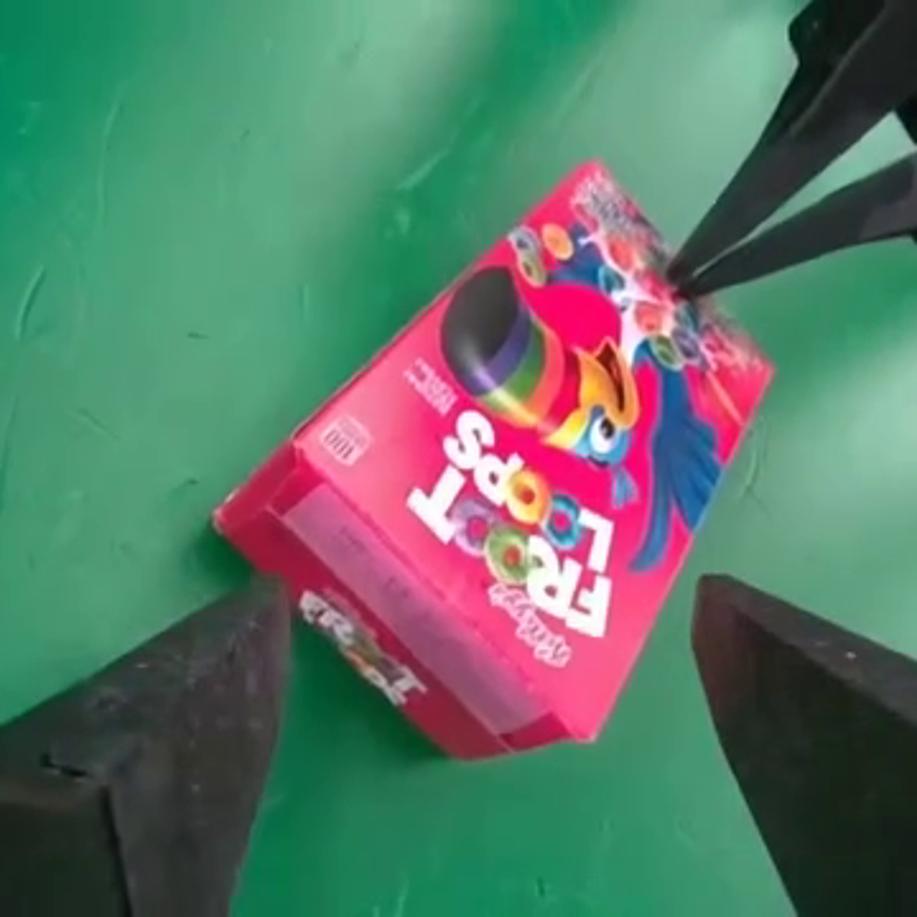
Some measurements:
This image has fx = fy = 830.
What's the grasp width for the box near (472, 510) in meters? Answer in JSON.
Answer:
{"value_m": 0.068}
